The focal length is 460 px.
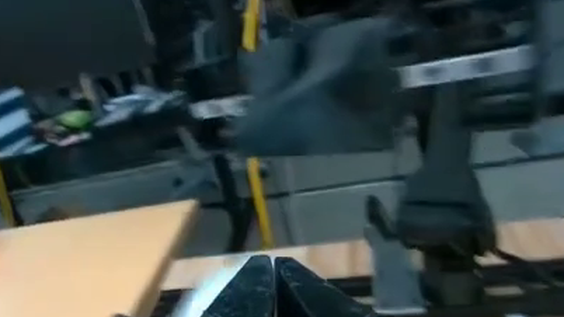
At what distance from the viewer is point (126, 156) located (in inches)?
125.84

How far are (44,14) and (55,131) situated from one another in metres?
1.562

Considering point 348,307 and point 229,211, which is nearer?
point 348,307

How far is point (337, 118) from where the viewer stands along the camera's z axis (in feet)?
0.629

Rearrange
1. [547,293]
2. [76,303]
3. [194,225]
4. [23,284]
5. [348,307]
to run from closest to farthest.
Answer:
[348,307] → [547,293] → [76,303] → [23,284] → [194,225]

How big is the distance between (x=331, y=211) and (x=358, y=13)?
6.931ft

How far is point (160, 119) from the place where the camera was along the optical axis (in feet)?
5.729

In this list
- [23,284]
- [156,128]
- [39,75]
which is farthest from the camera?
[39,75]

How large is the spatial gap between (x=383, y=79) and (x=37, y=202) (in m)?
3.502

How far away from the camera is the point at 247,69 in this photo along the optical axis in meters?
0.228

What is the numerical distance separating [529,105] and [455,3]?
5.3cm

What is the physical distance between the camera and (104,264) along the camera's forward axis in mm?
773

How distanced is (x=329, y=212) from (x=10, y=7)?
2.613 meters

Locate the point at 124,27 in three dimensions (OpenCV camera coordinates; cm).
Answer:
(-109.5, -90.8, 310.4)

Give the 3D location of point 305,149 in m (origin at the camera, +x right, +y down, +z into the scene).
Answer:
(0.008, -0.003, 0.181)

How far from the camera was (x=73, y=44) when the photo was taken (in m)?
3.124

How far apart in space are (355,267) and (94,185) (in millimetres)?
2963

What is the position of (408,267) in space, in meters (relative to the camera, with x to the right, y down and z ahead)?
(0.150, 0.131, 0.560)

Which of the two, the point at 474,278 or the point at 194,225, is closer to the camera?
the point at 474,278

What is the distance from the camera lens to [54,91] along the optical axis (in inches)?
127.18

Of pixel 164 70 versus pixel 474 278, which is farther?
pixel 164 70

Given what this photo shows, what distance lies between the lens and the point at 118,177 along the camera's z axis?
3.208 m

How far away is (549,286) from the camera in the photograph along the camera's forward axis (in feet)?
1.607
